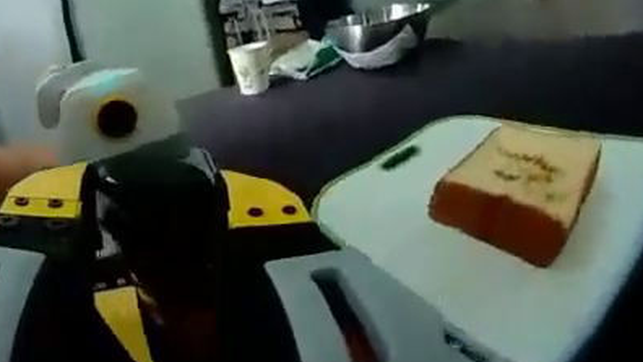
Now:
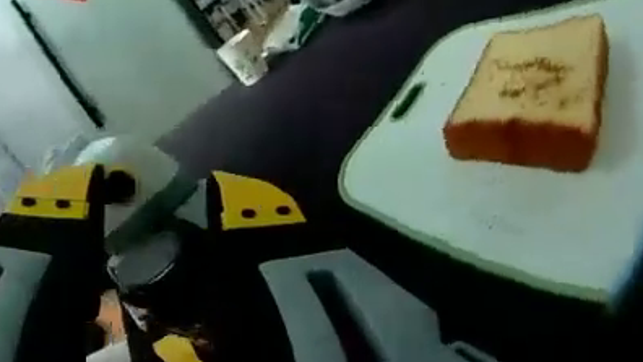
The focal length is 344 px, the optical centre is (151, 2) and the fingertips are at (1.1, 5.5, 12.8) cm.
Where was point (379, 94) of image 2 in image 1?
[372, 143]
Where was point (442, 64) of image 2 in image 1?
[441, 138]
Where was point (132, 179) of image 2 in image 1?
[134, 113]
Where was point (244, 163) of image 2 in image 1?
[225, 160]
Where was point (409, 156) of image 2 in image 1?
[389, 204]
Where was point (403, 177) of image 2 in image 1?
[377, 220]
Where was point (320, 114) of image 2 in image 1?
[310, 141]
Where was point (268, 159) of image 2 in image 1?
[249, 165]
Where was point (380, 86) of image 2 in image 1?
[376, 137]
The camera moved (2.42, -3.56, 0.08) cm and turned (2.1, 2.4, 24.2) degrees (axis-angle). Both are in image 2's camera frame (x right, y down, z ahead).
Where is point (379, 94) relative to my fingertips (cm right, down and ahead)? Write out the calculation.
In image 1: (372, 143)
Lens distortion: too large to triangulate
Depth ≈ 25.0 cm
Right of the camera ≈ 20.3 cm
Down from the camera ≈ 8.2 cm
Offset = (right, down, depth) - fingertips = (20.3, 8.2, 25.0) - (1.1, 5.5, 12.8) = (19.2, 2.7, 12.2) cm
Between the fingers? no
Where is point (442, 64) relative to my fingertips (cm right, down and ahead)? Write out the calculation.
In image 1: (441, 138)
Lens distortion: too large to triangulate
Depth ≈ 20.4 cm
Right of the camera ≈ 23.9 cm
Down from the camera ≈ 5.0 cm
Offset = (right, down, depth) - fingertips = (23.9, 5.0, 20.4) - (1.1, 5.5, 12.8) = (22.8, -0.5, 7.6) cm
Between the fingers? no
